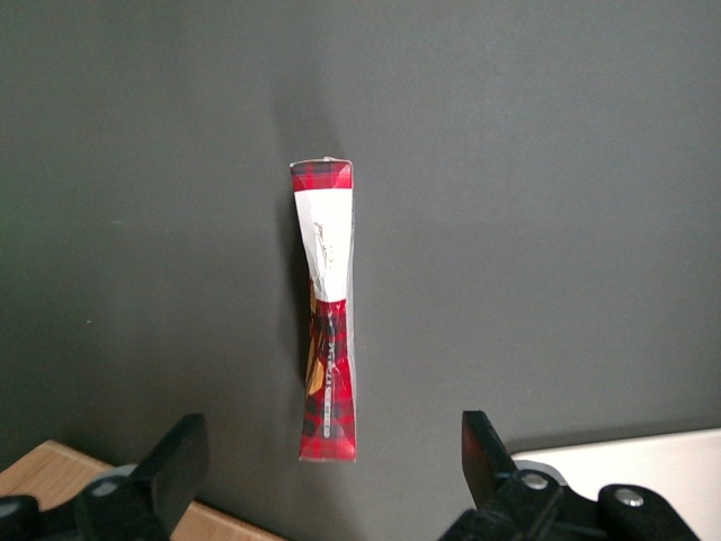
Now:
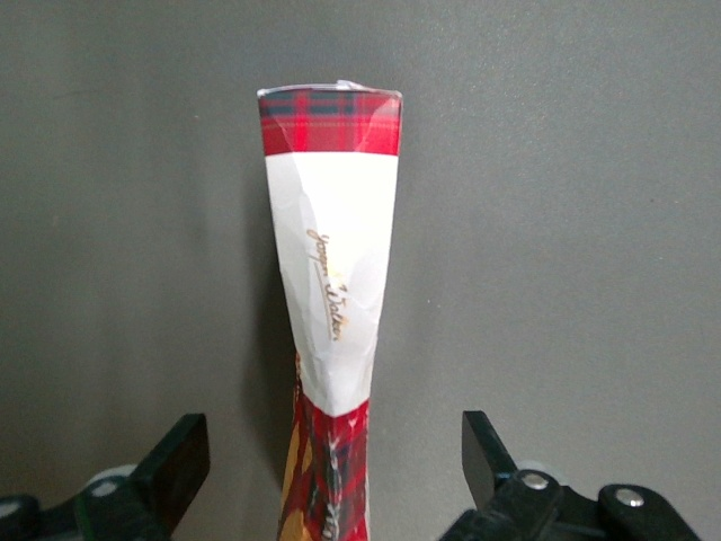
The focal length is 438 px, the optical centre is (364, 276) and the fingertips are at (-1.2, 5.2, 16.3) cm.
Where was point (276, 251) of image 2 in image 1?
[300, 233]
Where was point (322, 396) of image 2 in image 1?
[324, 294]
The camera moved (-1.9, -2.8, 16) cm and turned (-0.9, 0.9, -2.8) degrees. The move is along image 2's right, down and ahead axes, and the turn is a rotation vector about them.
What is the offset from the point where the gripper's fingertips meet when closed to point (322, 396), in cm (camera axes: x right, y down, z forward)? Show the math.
Match in image 1: (324, 294)
Lens distortion: small
With the camera's turn undone = (324, 294) rotated by (0.9, -0.9, 2.8) degrees = (316, 285)
Disparity in y = 285 - 396 = -111 px
Pixels from centre = 285 - 276 = 9 px
Depth = (focal length · move down - pixels from centre · move ahead) / disparity = (438 · (-2.8) - 9 · 16) / (-111) = (-1226.4 - 144) / (-111) = -1370.4 / (-111) = 12.3 cm
Right of the camera = (x - centre x) · depth / focal length = (322 - 364) · 12.3 / 438 = -1.2 cm
Down from the camera = (y - centre y) · depth / focal length = (396 - 276) · 12.3 / 438 = 3.4 cm
From the fingertips = (right, down, depth) - fingertips = (-1.2, 3.4, 12.3) - (-1.2, 5.2, 16.3) = (0.0, -1.8, -4.0) cm
Between the fingers? no
